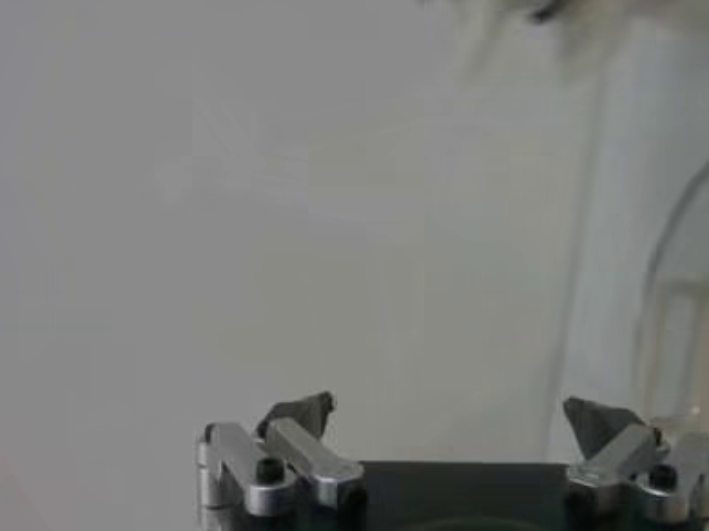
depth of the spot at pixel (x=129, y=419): 69.4 centimeters.
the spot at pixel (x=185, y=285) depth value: 67.6 centimeters.
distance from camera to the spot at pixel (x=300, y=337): 67.4 centimeters.
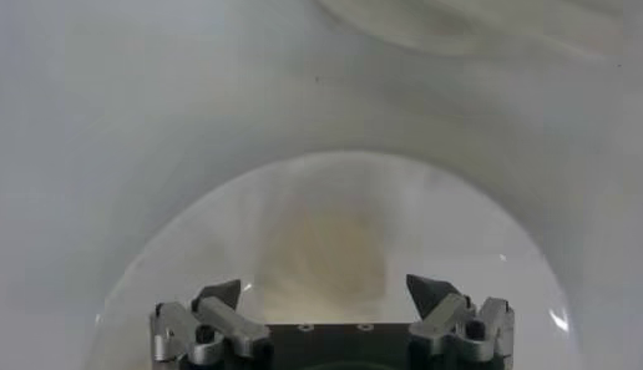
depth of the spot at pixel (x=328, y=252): 25.0 centimeters.
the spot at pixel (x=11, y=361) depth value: 22.2 centimeters.
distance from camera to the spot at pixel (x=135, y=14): 23.9 centimeters.
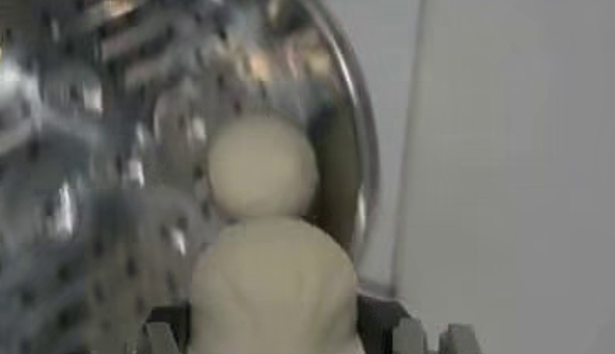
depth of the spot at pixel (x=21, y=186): 31.2 centimeters.
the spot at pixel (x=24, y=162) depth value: 31.5 centimeters.
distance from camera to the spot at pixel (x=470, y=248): 55.9 centimeters.
